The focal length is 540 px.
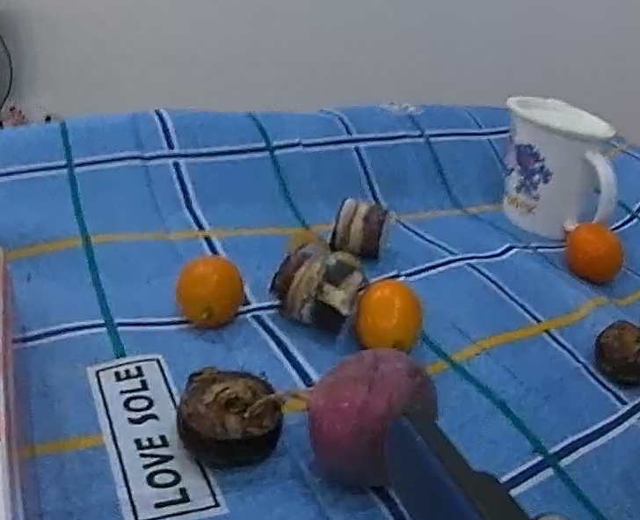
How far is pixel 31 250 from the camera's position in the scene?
0.298m

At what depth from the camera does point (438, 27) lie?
47.83 inches

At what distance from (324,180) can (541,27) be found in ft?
3.428

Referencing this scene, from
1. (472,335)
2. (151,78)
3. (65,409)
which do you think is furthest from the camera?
(151,78)

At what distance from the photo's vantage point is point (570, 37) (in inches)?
45.01

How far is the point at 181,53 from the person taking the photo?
1.371 meters

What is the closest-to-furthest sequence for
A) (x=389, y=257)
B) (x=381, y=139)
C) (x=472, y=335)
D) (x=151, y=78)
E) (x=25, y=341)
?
(x=25, y=341)
(x=472, y=335)
(x=389, y=257)
(x=381, y=139)
(x=151, y=78)

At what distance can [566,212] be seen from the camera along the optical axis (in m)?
0.411

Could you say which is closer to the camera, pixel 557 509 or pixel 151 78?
pixel 557 509

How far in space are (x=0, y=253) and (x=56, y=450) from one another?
0.102 metres

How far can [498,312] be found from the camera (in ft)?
1.014

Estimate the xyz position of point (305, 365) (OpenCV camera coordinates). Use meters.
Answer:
(-0.006, 0.050, 0.254)

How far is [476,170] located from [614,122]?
0.991 metres

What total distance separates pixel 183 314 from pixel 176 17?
1.298m

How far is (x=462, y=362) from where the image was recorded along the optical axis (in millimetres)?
268

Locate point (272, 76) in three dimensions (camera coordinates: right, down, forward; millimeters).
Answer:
(-109, -481, 1355)

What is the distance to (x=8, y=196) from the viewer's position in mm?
319

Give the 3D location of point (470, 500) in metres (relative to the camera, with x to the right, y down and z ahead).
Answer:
(0.028, 0.040, 0.084)

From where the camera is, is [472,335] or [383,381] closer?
[383,381]

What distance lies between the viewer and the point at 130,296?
0.287 metres

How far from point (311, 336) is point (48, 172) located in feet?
0.733

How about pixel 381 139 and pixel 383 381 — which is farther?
pixel 381 139

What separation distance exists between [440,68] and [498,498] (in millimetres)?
1310
